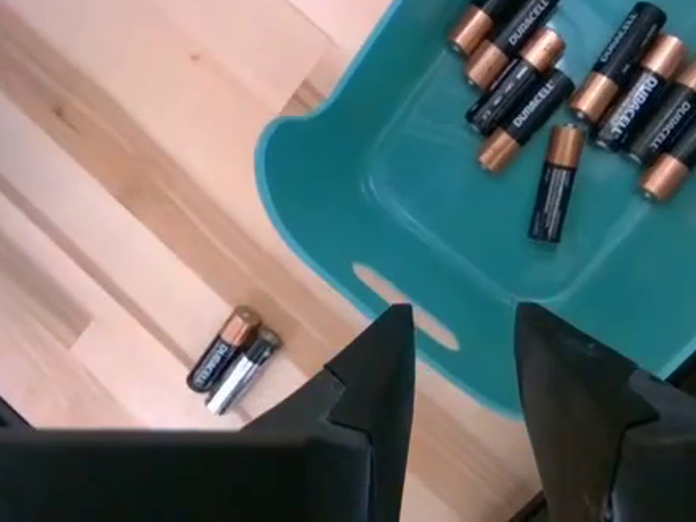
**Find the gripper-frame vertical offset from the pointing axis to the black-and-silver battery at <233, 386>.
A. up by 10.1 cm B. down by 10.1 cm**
B. down by 10.1 cm

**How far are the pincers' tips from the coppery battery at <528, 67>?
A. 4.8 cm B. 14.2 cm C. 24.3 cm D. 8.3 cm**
B. 14.2 cm

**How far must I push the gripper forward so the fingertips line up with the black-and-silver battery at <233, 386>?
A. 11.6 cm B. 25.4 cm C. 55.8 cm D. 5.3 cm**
A. 11.6 cm

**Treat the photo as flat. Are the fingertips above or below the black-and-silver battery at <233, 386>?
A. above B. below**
A. above

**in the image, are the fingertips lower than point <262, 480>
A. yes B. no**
B. no

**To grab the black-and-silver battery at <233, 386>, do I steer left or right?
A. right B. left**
B. left

